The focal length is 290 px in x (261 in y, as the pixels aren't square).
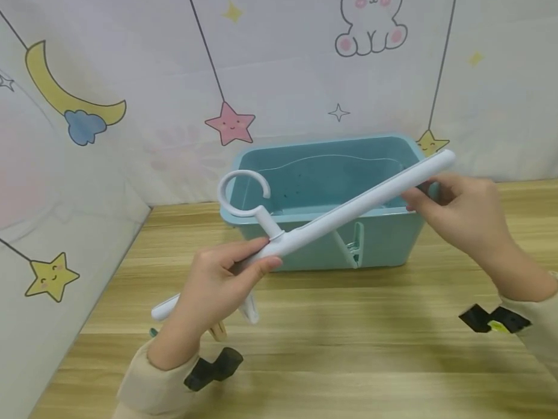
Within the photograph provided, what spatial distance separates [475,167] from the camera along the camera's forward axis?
637mm

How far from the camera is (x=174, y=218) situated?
0.71 meters

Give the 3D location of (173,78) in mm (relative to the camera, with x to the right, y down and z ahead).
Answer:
(-194, -267, 541)

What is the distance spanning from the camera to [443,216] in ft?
0.95

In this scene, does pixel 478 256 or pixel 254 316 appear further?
pixel 254 316

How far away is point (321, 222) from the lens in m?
0.30

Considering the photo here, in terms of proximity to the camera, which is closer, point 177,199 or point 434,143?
point 434,143

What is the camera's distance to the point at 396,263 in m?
0.51

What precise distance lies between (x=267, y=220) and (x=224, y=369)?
189 millimetres

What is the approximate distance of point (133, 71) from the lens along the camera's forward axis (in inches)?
20.99

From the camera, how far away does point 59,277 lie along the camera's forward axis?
1.598 ft

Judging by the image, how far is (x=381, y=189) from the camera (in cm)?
27.9

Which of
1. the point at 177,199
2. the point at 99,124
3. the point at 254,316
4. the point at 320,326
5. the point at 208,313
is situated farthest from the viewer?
the point at 177,199

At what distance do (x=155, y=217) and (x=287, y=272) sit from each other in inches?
15.24

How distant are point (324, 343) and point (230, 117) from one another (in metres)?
0.48

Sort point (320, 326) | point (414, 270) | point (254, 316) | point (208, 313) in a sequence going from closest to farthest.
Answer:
point (208, 313), point (254, 316), point (320, 326), point (414, 270)

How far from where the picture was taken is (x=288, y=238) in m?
0.31

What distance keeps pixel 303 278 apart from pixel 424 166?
1.034ft

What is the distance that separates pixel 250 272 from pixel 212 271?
0.04 meters

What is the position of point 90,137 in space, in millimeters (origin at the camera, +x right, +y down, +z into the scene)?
(-374, -160, 588)

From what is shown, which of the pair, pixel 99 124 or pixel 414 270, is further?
pixel 99 124

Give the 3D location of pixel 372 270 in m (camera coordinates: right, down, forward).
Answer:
(0.163, 0.118, 0.512)

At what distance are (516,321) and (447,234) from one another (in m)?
0.11
